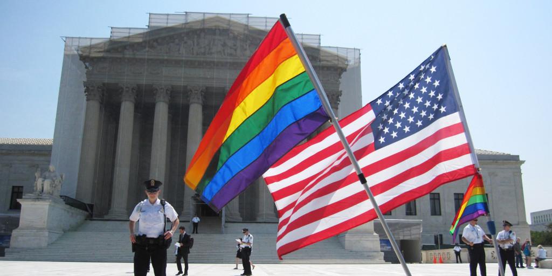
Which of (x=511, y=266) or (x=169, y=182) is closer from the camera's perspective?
(x=511, y=266)

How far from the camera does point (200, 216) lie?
139 feet

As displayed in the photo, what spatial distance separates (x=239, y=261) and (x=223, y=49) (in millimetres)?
23715

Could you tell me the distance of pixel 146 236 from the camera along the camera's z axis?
23.3 feet

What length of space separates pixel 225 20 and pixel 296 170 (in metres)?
38.6

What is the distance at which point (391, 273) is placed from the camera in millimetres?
16406

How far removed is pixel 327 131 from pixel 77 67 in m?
43.4

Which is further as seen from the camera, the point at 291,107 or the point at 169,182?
the point at 169,182

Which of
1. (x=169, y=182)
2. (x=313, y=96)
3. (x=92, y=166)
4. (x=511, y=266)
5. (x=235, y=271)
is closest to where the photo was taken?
(x=313, y=96)

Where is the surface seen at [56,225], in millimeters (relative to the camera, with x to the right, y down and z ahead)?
(-13833, 5482, 30891)

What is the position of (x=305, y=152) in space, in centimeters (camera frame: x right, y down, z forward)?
(46, 23, 746)

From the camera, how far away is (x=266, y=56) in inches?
250

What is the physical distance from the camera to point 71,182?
4212 centimetres

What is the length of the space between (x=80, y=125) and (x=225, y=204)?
41.7 m

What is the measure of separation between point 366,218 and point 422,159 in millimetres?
1096

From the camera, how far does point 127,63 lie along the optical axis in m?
42.4

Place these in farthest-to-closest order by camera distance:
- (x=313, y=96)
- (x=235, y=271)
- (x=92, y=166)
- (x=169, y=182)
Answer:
(x=169, y=182) → (x=92, y=166) → (x=235, y=271) → (x=313, y=96)

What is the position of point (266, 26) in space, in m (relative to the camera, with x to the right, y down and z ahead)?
(-0.88, -10.44, 45.78)

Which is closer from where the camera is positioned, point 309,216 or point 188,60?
point 309,216

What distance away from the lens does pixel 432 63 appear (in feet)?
22.6

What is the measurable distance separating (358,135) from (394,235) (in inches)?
1239

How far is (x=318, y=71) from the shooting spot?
4334cm

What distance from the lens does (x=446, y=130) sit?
6508 mm
